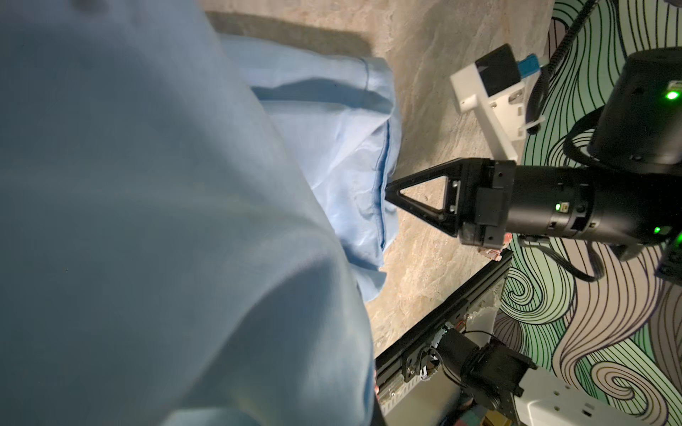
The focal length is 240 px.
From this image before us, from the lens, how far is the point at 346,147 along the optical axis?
0.554 ft

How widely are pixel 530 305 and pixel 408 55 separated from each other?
26.67 inches

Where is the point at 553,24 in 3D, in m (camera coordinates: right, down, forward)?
(0.397, -0.331, 0.434)

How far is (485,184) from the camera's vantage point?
7.71 inches

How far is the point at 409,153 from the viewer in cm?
27.6

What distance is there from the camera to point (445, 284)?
429 millimetres

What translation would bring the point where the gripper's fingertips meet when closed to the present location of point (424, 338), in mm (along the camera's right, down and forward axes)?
(159, 148, 330)

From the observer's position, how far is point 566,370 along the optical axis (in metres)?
0.591

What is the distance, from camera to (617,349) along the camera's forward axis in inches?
19.82

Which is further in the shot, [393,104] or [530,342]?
[530,342]

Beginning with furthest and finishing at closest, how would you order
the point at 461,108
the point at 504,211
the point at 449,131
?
the point at 449,131
the point at 461,108
the point at 504,211

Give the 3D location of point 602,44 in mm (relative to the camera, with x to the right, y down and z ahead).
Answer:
(450, -274, 402)

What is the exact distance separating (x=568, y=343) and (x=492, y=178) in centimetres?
66.3

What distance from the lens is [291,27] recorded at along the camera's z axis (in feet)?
0.542

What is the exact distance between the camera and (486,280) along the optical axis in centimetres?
54.5

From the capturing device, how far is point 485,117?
7.86 inches

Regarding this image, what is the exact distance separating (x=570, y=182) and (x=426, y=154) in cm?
14.1

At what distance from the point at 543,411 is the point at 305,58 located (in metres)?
0.450

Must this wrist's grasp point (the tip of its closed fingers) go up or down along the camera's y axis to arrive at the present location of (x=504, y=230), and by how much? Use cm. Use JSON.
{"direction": "up", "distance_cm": 4.2}

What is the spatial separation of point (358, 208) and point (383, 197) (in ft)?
0.092

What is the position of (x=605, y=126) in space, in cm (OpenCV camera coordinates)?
(18.8, -6.0, 16.6)

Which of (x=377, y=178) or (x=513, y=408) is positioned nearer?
(x=377, y=178)

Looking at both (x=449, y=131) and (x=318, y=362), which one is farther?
(x=449, y=131)

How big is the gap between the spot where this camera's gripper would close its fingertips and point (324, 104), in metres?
0.132

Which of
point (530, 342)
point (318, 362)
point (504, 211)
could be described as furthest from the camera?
point (530, 342)

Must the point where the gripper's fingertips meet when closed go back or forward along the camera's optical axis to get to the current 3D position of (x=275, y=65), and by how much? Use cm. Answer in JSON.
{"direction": "forward", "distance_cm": 4.6}

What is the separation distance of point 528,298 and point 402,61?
666 millimetres
